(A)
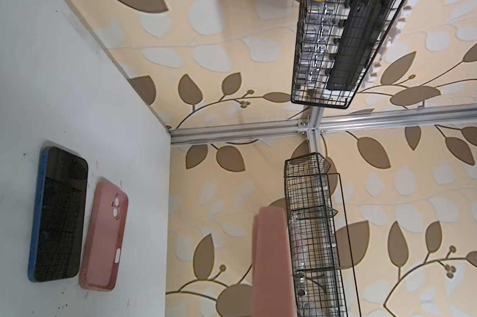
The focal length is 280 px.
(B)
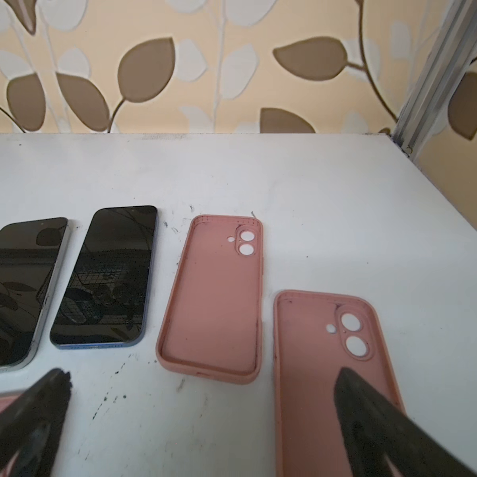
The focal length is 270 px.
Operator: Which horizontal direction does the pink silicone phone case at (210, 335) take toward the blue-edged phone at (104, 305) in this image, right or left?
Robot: Left.
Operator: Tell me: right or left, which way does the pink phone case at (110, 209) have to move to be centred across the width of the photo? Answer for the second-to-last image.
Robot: Right.
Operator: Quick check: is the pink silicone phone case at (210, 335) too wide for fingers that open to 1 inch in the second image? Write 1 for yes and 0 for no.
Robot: 1
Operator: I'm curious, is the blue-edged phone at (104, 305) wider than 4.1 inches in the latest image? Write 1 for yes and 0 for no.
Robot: 0
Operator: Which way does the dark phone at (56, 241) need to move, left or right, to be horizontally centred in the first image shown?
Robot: Right.
